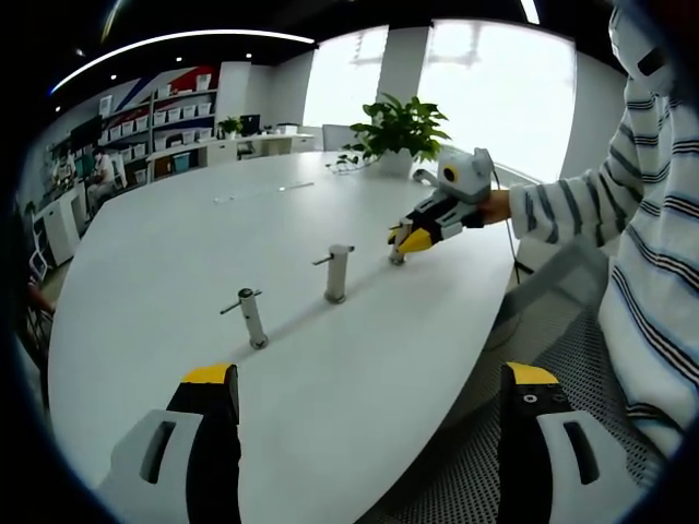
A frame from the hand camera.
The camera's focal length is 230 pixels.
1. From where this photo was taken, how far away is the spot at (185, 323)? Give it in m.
0.189 meters
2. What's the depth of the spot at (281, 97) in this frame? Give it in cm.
379.1 centimeters
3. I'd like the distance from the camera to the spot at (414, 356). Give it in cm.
21.3 centimeters
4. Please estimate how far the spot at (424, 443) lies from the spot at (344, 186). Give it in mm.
654 millimeters
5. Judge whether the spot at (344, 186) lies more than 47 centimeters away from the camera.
yep
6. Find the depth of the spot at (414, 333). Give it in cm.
23.8 centimeters
